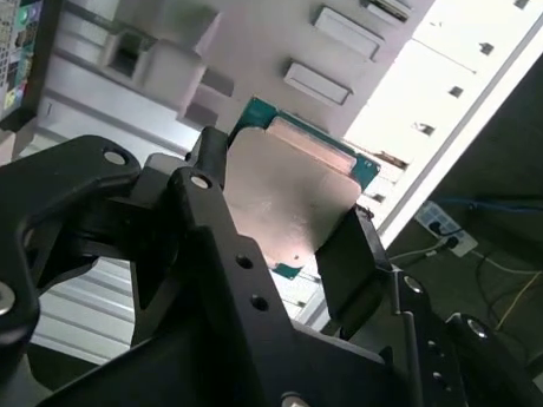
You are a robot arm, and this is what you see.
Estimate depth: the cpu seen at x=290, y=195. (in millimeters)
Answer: about 143 millimeters
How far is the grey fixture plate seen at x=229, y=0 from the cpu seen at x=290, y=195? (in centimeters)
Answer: about 27.3 centimeters
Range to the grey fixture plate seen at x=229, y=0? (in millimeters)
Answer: about 364 millimeters
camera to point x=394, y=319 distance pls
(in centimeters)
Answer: about 10.4 centimeters
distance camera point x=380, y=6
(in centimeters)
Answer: about 34.5 centimeters
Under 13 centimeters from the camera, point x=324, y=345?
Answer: yes
